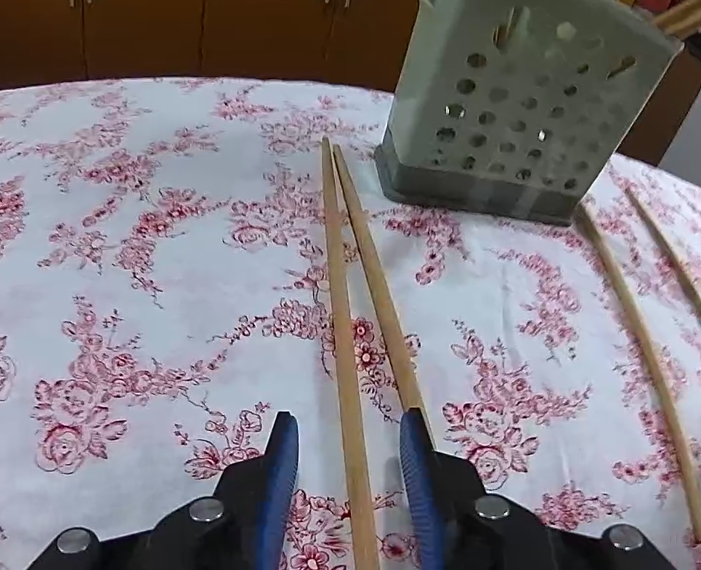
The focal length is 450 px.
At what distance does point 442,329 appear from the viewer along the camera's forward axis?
0.610ft

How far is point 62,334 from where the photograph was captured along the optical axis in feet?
0.478

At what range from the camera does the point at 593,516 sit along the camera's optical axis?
138 mm

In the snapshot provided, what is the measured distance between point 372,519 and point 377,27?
1.362 meters

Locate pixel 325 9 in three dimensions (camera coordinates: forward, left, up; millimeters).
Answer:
(1128, 73, 802)

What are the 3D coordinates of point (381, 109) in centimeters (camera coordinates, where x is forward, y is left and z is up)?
(31.1, -2.2, 12.9)

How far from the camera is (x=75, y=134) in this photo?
0.749 feet

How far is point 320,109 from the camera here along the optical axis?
0.956 feet

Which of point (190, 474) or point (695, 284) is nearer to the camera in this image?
point (190, 474)

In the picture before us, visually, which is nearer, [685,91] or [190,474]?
[190,474]

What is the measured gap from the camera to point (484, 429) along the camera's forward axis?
0.515ft

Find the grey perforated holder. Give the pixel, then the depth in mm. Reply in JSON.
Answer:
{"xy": [519, 123], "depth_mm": 207}

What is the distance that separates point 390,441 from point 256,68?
1.350m

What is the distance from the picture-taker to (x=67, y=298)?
0.156 m

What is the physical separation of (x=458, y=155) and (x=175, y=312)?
0.157 metres

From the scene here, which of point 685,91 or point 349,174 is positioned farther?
point 685,91

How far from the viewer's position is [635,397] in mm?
182

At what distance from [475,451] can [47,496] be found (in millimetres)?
149
